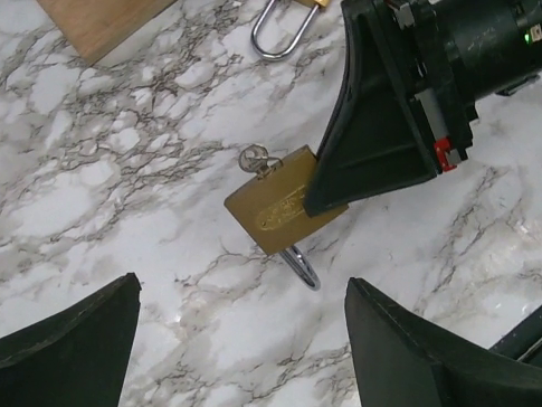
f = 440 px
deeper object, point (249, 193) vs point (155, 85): point (155, 85)
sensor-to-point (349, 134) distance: 251 millimetres
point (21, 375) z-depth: 74 millimetres
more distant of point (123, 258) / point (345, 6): point (123, 258)
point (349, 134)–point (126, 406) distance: 309 millimetres
